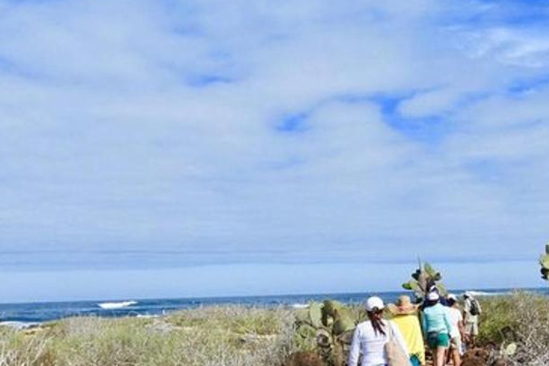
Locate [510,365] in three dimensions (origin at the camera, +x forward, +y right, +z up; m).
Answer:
(10.70, 2.95, -2.28)

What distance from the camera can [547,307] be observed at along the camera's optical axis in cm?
1946

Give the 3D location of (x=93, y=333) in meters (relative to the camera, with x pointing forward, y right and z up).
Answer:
(17.74, -3.59, -3.02)

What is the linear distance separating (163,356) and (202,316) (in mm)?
13835

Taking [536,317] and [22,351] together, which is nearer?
[22,351]

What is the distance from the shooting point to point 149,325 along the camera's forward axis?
2228 cm

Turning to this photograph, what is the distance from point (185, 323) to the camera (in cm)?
2499

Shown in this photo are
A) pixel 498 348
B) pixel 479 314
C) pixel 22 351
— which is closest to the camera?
pixel 22 351

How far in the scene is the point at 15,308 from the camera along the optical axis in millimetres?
74469

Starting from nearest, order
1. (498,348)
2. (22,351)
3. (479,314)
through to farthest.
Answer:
1. (22,351)
2. (498,348)
3. (479,314)

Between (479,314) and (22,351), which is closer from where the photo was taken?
(22,351)

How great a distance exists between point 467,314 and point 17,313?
48.6 m

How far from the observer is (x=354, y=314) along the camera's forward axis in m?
15.8

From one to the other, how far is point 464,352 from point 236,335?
5.61 m

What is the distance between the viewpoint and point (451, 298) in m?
14.3

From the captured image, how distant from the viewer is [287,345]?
13397 mm

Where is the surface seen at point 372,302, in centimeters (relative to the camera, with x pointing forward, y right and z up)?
(832, 93, -114)

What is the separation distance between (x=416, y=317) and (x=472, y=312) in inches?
261

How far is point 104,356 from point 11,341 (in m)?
3.19

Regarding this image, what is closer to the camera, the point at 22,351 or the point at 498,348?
the point at 22,351

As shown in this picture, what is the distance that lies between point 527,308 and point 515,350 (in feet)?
22.8

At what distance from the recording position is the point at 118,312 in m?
56.8

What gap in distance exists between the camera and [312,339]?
13.5 meters
